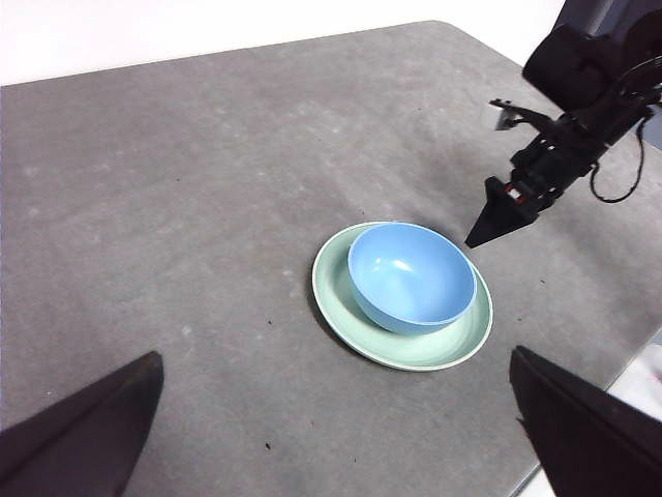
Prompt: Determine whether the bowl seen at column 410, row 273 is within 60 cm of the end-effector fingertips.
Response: Yes.

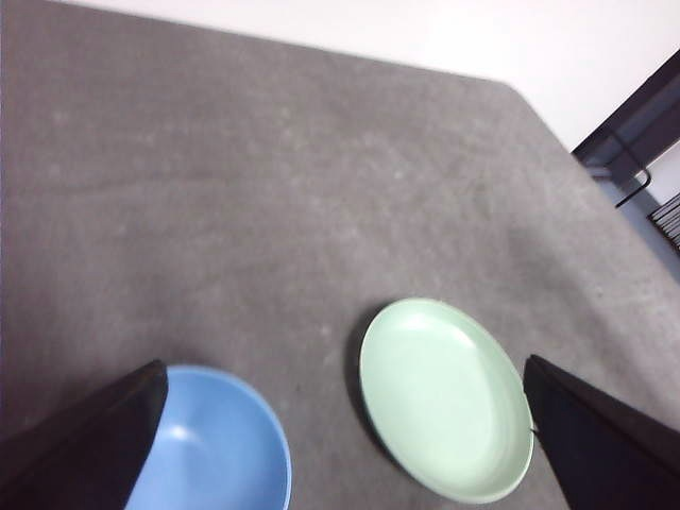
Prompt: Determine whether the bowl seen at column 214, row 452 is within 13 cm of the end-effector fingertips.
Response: No.

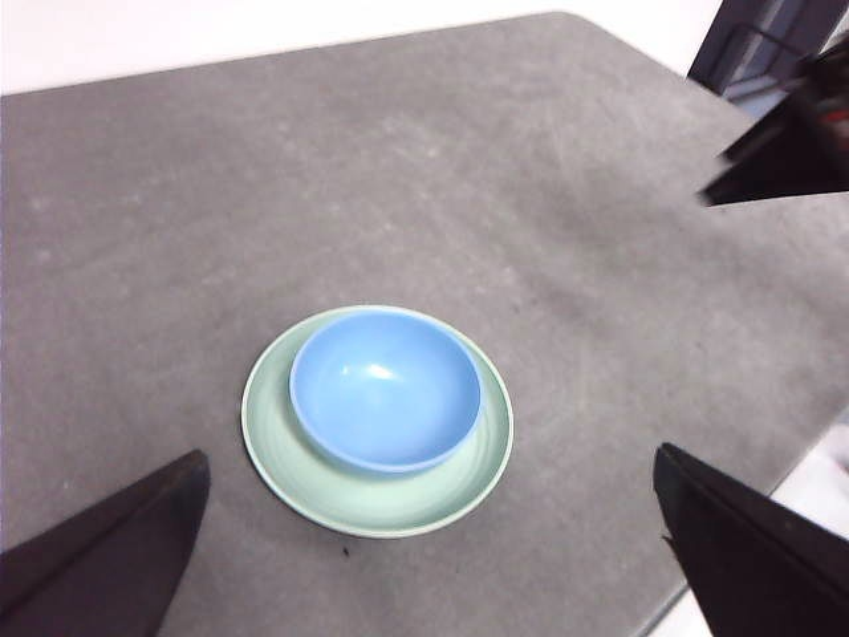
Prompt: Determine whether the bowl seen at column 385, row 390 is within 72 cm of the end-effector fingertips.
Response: Yes.

